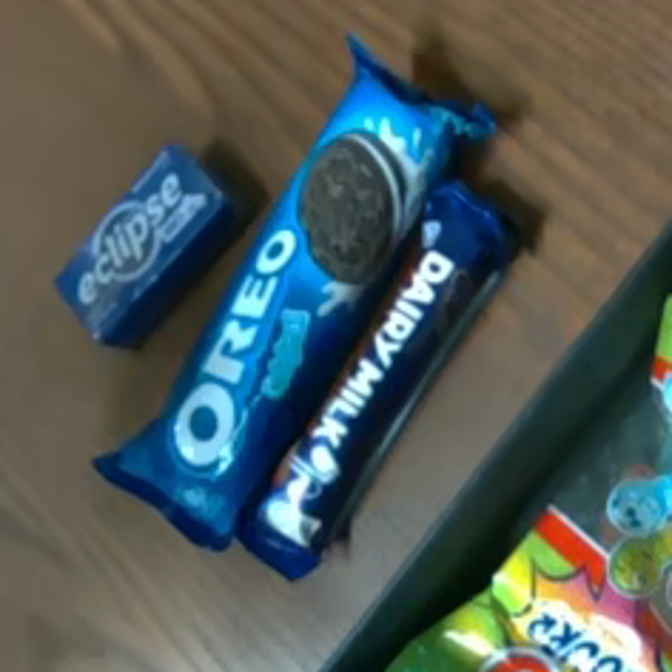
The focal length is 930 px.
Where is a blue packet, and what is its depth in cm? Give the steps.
Position in the image: (195, 462)
Endpoints: (165, 510), (417, 91)
Apparent size = sqrt((417 - 165)^2 + (510 - 91)^2) = 489 px
True size: about 16.6 cm
Depth = focal length * true size / apparent size = 930 * 16.6 / 489 = 31.6 cm
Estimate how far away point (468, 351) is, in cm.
32.6
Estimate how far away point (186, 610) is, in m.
0.36
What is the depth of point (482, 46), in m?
0.33
